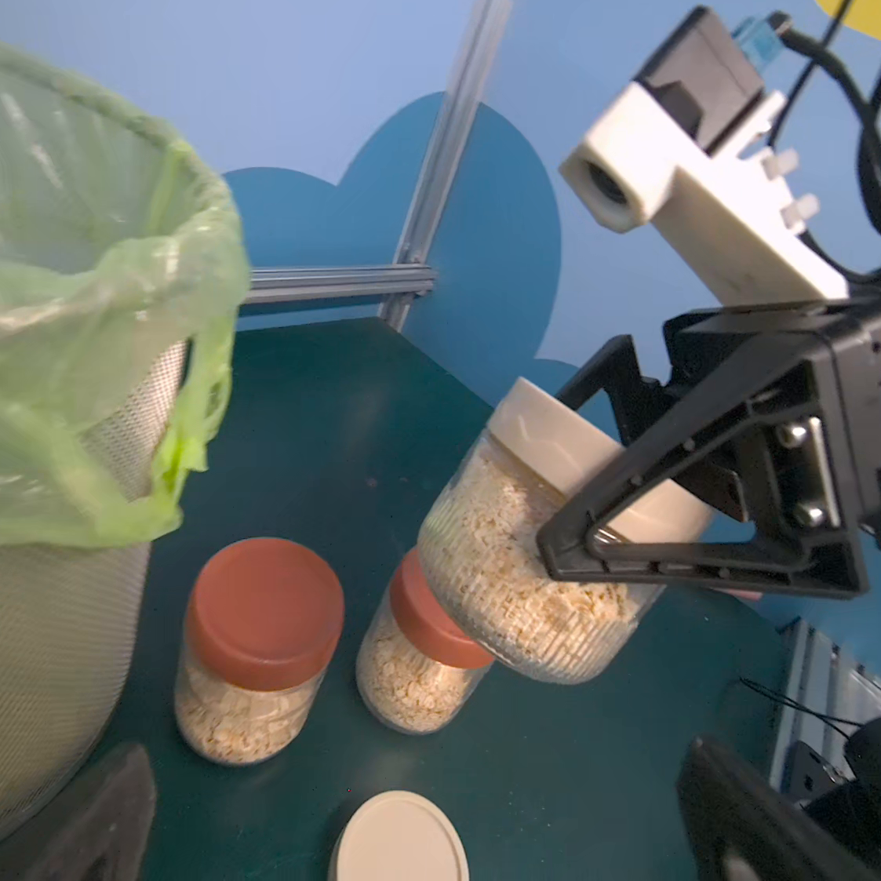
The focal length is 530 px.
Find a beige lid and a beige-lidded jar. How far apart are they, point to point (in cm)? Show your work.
Beige lid: at (398, 839), depth ≈ 30.3 cm
Beige-lidded jar: at (555, 627), depth ≈ 16.9 cm
Offset in the image plane ≈ 16.7 cm
Depth offset = 30.3 − 16.9 = 13.4 cm
Straight-line distance = √(offset in the image plane² + depth offset²) = √(16.7² + 13.4²) = 21.4 cm
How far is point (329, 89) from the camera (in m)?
0.580
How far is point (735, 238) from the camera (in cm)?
15.4
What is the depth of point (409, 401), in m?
0.680
